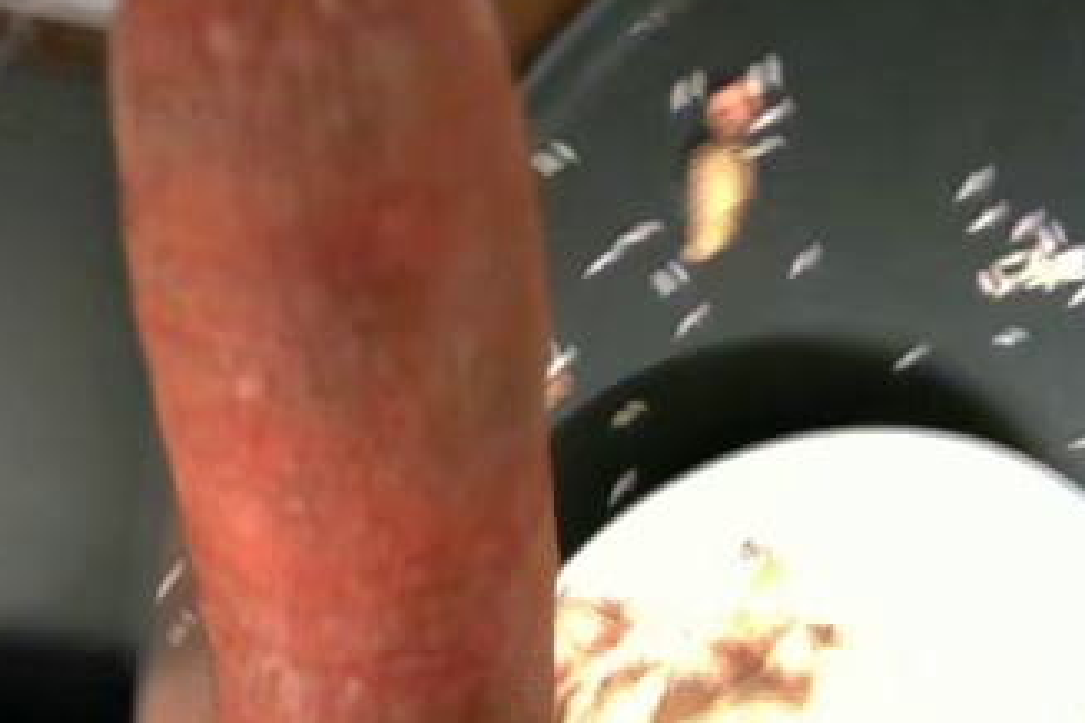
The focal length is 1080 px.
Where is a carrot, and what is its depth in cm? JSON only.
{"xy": [333, 243], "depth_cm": 6.4}
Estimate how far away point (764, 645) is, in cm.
29.5
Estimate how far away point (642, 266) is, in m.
0.266
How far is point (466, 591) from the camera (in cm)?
7.3
